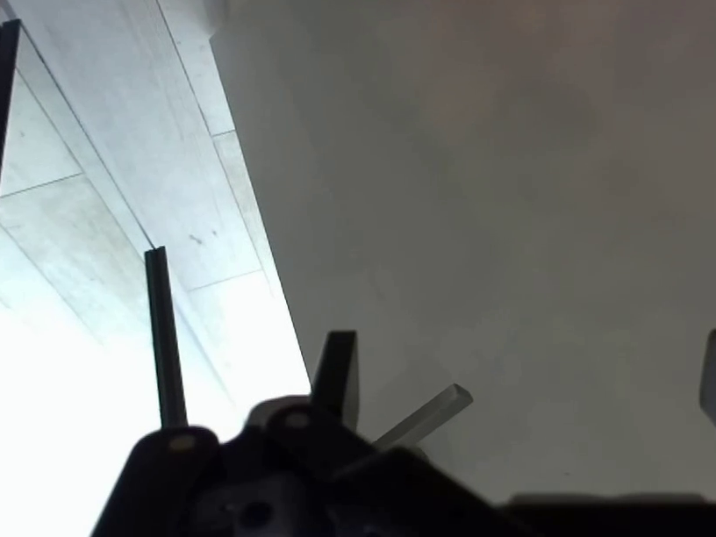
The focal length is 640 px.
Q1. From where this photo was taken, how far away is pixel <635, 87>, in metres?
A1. I'd estimate 0.428 metres.

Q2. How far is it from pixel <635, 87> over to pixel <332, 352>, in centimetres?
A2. The distance is about 37.2 centimetres.

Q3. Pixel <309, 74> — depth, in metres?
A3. It's 0.759 metres away.

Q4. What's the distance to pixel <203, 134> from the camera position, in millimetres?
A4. 1424 millimetres, roughly.

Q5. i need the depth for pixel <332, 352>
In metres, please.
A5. Roughly 0.145 metres from the viewpoint.

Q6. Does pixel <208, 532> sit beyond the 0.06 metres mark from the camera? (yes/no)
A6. Yes

